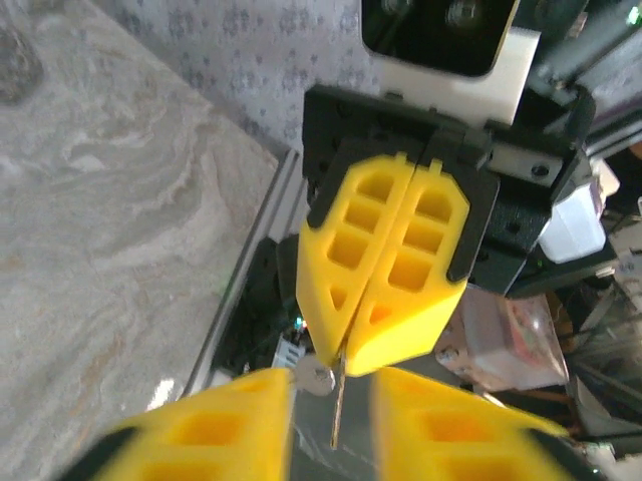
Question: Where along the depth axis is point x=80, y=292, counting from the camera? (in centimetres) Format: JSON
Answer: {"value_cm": 36.6}

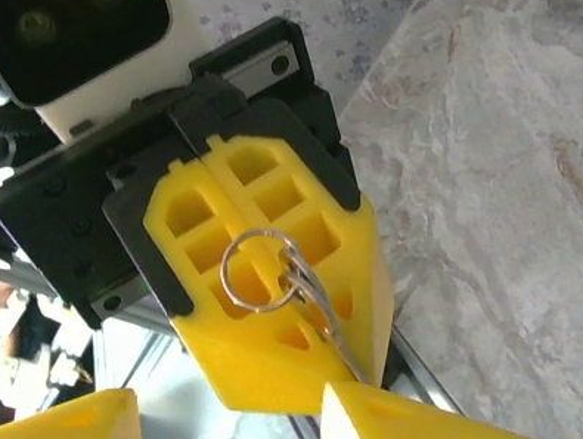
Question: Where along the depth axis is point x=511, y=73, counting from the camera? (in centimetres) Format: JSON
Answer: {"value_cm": 56.8}

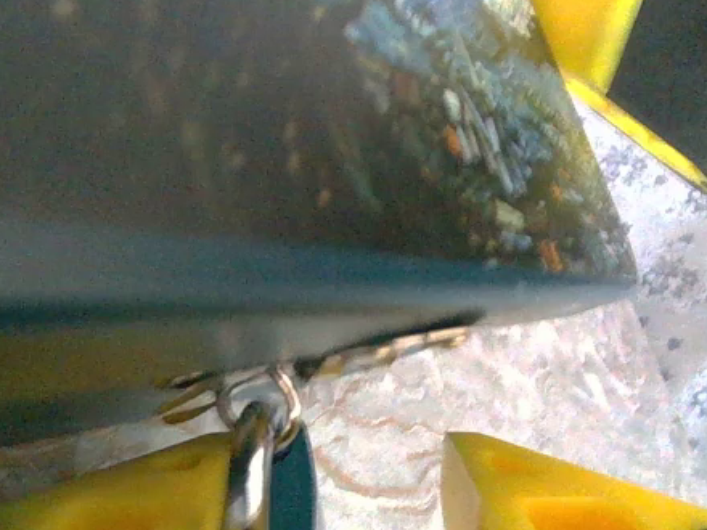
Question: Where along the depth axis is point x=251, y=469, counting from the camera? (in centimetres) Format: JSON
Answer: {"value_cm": 7.9}

